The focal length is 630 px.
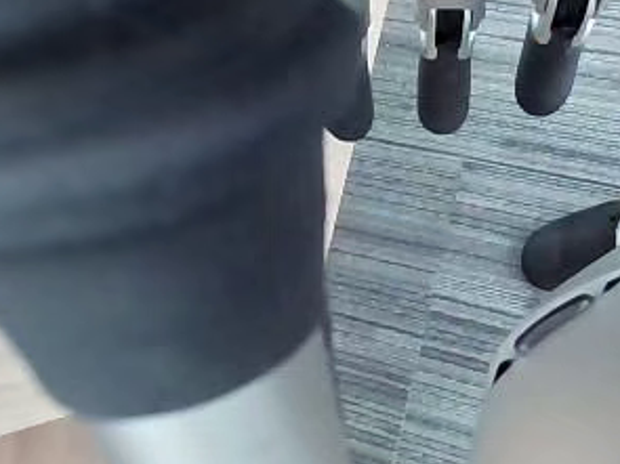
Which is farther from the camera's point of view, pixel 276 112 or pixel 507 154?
pixel 507 154

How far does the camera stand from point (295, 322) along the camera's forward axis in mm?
47

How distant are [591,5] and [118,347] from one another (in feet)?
0.450

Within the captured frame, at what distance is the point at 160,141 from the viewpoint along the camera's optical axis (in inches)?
1.42

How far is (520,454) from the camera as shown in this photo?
4.56 inches

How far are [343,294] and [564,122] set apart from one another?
10.53 inches

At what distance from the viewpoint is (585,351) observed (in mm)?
126

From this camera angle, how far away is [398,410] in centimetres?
61.1

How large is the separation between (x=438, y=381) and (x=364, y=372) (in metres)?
0.074

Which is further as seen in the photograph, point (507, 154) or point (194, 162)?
point (507, 154)

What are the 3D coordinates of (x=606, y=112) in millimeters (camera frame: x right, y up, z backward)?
(270, 109, -567)

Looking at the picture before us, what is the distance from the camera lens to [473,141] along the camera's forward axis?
60.6 cm

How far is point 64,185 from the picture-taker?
36mm

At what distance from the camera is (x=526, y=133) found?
59.0cm

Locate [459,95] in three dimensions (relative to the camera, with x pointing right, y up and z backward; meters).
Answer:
(0.043, 0.039, -0.182)

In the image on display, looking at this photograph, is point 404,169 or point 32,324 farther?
point 404,169

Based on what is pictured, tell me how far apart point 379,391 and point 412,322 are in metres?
0.077

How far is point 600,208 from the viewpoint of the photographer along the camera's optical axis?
1.798ft

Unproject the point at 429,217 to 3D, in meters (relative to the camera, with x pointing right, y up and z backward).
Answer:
(0.116, 0.014, -0.614)

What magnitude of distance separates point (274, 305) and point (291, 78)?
1.5 centimetres

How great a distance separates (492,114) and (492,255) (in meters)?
0.134
